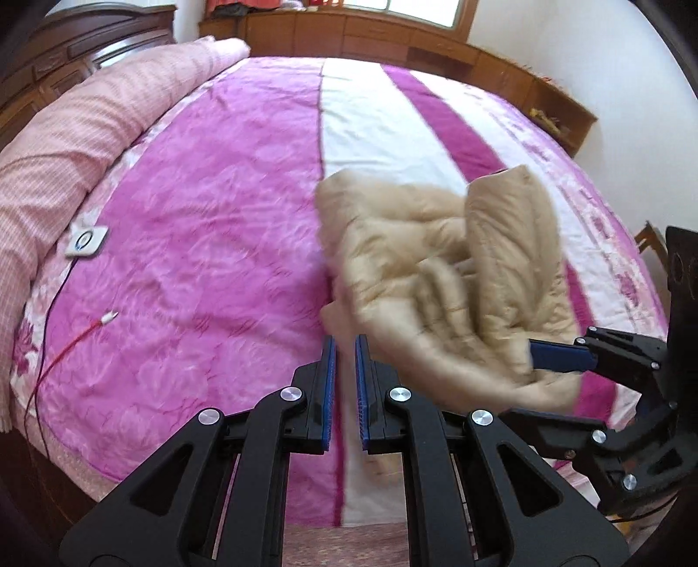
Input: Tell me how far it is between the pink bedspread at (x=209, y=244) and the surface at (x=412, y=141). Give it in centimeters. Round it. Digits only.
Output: 47
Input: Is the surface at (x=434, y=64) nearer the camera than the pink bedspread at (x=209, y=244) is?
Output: No
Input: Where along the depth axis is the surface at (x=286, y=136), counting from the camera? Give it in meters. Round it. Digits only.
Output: 0.48
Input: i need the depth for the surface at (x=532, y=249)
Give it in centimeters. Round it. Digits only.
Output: 15
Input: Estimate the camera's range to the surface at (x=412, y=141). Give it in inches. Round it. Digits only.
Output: 21
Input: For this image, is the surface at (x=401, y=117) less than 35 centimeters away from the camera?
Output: No
